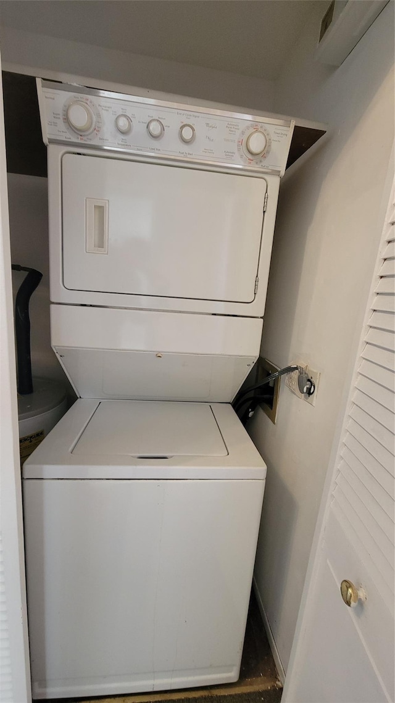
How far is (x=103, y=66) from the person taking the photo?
150 centimetres

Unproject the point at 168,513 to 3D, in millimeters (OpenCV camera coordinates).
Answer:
(-90, 507, 960)

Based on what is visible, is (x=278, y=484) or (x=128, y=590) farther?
(x=278, y=484)

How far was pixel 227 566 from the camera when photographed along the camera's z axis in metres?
1.04

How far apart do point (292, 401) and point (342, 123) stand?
993mm

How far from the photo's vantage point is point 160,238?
1.09 metres

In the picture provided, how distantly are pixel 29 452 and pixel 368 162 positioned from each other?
165 cm

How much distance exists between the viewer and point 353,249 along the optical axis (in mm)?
913

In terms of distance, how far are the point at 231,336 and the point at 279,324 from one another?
13.6 inches

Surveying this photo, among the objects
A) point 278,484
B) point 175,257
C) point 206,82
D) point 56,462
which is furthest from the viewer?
point 206,82

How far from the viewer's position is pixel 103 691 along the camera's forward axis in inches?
43.3

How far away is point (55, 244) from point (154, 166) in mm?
433

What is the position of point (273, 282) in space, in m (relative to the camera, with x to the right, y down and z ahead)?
(0.38, -0.34, 1.53)

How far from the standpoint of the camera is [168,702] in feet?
3.68

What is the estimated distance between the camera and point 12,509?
836mm

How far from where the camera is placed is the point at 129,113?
96cm

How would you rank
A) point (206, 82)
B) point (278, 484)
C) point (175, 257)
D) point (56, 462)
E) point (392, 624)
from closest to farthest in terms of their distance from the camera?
point (392, 624) → point (56, 462) → point (175, 257) → point (278, 484) → point (206, 82)

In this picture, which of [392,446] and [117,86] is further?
[117,86]

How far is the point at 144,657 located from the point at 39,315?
1.63m

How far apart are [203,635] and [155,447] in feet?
2.32

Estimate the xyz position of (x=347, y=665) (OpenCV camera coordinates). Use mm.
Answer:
(321, 671, 653)

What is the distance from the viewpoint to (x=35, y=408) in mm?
1397

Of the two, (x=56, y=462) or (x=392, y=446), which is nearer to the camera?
(x=392, y=446)
